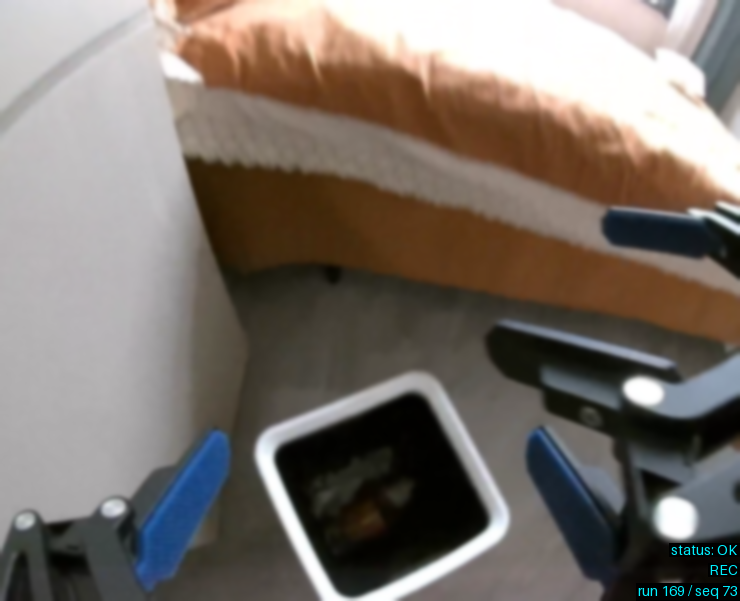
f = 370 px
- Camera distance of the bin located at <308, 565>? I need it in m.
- Around 0.274m.
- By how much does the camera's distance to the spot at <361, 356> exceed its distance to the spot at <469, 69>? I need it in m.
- Around 0.346m.
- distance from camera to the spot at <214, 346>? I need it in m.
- Around 0.430m.
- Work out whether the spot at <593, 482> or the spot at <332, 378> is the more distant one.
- The spot at <332, 378>.
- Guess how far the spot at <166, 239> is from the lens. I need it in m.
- Around 0.275m.
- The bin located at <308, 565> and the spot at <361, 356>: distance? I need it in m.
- Around 0.465m.
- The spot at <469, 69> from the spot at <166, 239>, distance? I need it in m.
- Around 0.381m.
